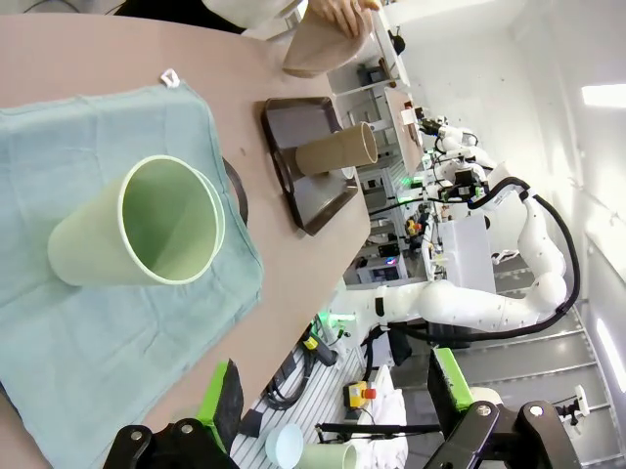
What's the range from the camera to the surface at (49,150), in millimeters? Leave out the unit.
269
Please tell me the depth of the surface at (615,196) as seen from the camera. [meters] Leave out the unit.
2.514
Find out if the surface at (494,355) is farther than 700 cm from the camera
nope
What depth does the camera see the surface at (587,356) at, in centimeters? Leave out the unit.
291.0
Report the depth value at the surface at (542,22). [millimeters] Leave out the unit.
2983
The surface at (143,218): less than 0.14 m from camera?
nope
